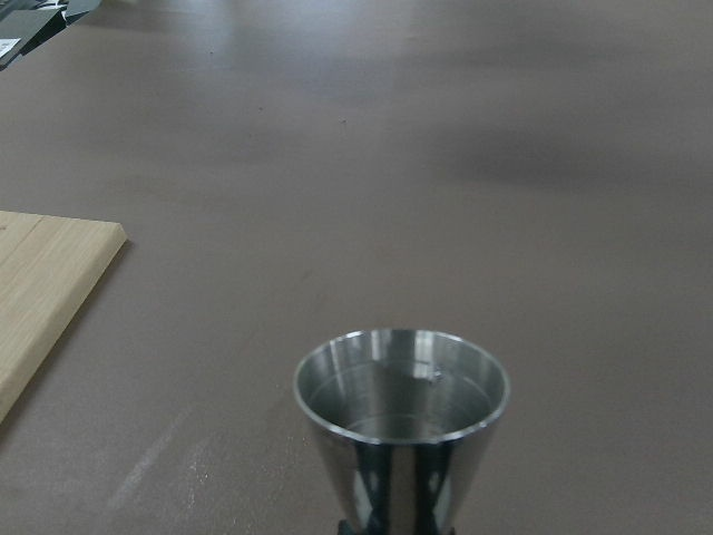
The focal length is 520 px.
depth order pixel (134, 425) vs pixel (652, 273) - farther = pixel (652, 273)
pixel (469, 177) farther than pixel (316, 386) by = 34.0 cm
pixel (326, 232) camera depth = 41.7 cm
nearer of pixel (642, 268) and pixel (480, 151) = pixel (642, 268)
